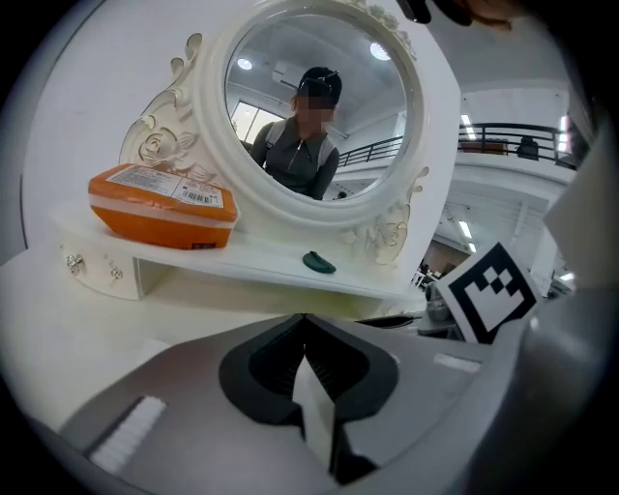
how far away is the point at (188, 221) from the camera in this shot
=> around 11.5 centimetres
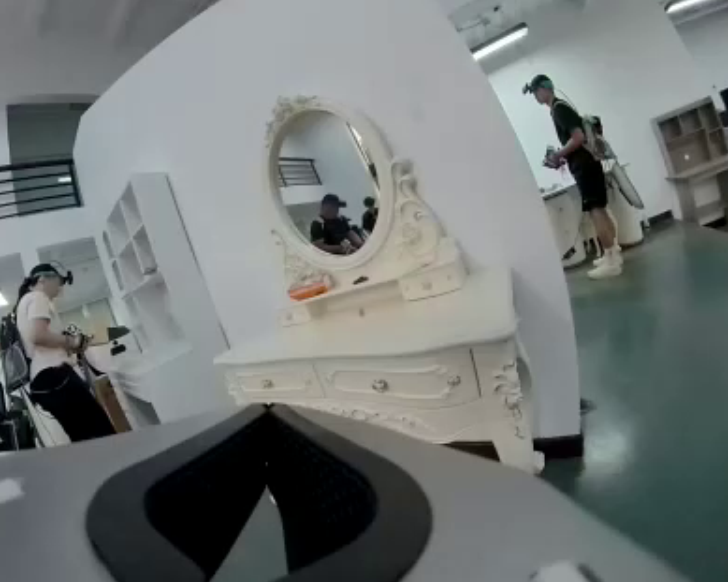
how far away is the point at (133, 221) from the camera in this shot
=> around 137.5 centimetres
